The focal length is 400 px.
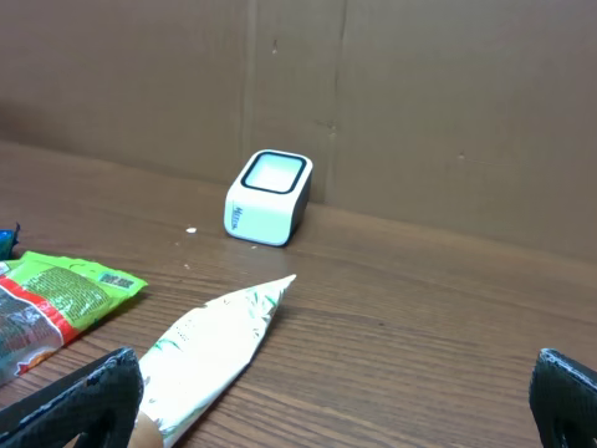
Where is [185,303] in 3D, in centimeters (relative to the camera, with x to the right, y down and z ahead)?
(-11.0, 7.8, 40.9)

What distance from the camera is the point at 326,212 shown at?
634 mm

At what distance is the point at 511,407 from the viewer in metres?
0.313

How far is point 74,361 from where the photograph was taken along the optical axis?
1.097 ft

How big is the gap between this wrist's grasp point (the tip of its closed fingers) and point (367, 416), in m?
0.238

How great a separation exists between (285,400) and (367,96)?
1.427ft

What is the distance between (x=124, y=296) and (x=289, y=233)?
203 millimetres

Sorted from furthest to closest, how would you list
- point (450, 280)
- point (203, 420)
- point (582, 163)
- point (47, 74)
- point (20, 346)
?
point (47, 74)
point (582, 163)
point (450, 280)
point (20, 346)
point (203, 420)

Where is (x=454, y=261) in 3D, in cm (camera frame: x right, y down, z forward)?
(20.9, 5.1, 52.3)

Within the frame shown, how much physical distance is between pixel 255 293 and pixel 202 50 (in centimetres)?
44.5

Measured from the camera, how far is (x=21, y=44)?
0.746 metres

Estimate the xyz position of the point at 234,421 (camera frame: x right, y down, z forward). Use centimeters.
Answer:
(-4.5, 14.1, 29.2)

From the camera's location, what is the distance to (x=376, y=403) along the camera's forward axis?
0.311 m

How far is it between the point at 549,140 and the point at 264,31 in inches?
17.10

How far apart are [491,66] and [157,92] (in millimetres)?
523

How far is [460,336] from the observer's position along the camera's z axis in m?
0.389

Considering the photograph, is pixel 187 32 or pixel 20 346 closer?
pixel 20 346

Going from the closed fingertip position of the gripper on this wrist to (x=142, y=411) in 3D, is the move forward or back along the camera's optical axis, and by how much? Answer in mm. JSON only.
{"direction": "forward", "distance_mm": 154}

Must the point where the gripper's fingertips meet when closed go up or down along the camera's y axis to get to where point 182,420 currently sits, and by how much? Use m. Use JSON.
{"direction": "down", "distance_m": 0.089}

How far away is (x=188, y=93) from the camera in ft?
2.212

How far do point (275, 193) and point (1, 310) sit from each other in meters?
0.293

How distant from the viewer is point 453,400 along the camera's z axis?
0.318 meters

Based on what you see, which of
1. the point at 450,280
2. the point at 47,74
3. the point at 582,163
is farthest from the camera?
the point at 47,74

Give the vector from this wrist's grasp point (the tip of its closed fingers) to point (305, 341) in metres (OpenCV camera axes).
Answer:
(-0.001, 0.073, 0.275)

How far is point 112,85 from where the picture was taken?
0.716 m

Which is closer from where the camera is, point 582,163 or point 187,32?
point 582,163
